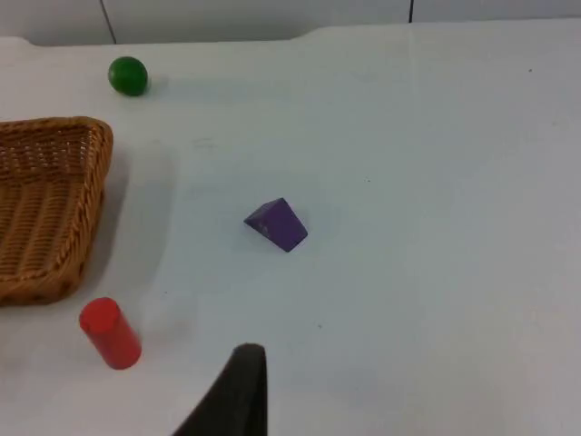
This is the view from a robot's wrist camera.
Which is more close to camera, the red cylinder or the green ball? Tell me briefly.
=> The red cylinder is closer to the camera.
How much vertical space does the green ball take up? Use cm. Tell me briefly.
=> I'd say 4.1 centimetres.
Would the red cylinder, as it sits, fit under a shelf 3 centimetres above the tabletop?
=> No.
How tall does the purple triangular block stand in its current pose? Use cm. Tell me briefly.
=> Its top is 3.8 centimetres up.
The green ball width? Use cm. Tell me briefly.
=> It measures about 4.4 centimetres.
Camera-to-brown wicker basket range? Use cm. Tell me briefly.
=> Approximately 56.5 centimetres.
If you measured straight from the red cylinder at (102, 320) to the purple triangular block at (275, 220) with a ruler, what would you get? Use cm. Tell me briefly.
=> ~16.8 centimetres
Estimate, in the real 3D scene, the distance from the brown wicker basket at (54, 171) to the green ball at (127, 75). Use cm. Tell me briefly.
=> Straight line: 15.2 centimetres.
